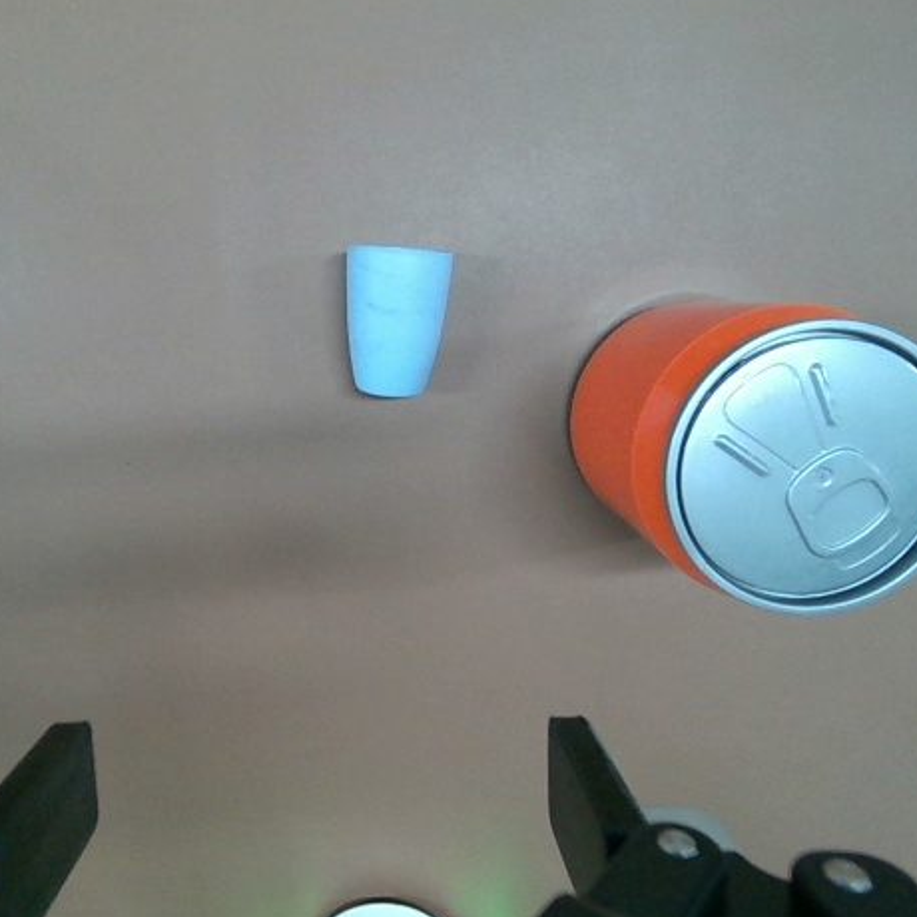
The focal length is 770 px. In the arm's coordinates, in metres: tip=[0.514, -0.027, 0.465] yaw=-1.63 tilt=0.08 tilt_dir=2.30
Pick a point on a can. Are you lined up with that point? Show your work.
Can: at (632, 433)
Going straight down, the gripper lands at: (388, 422)
Error right in the picture ≈ 0.150 m
Error up in the picture ≈ 0.015 m
Picture right, in the arm's axes = (cos(yaw), sin(yaw)) = (cos(-1.63), sin(-1.63)) = (-0.059, -0.998)
Picture up, in the arm's axes = (-sin(yaw), cos(yaw)) = (0.998, -0.059)
Move = error right × picture right + error up × picture up = 0.150 × (-0.059, -0.998) + 0.015 × (0.998, -0.059) = (0.006, -0.151) m
Target = tip + move = (0.514, -0.027) + (0.006, -0.151) = (0.520, -0.178) m
Length of the move = √(0.006² + (-0.151)²) = 0.151 m
Lined up (within 0.02 m)? 0.151 ≥ 0.02, so no
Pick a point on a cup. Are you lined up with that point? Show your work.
Cup: at (399, 325)
Going straight down, the gripper lands at: (388, 422)
Error right in the picture ≈ 0.010 m
Error up in the picture ≈ 0.078 m
Picture right, in the arm's axes = (cos(yaw), sin(yaw)) = (cos(-1.63), sin(-1.63)) = (-0.059, -0.998)
Picture up, in the arm's axes = (-sin(yaw), cos(yaw)) = (0.998, -0.059)
Move = error right × picture right + error up × picture up = 0.010 × (-0.059, -0.998) + 0.078 × (0.998, -0.059) = (0.077, -0.015) m
Target = tip + move = (0.514, -0.027) + (0.077, -0.015) = (0.591, -0.042) m
Length of the move = √(0.077² + (-0.015)²) = 0.078 m
Lined up (within 0.02 m)? 0.078 ≥ 0.02, so no
